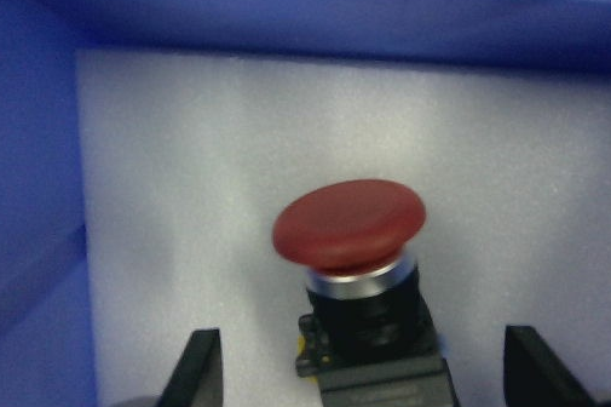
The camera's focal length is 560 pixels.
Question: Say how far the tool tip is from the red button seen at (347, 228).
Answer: Distance is 39 millimeters.

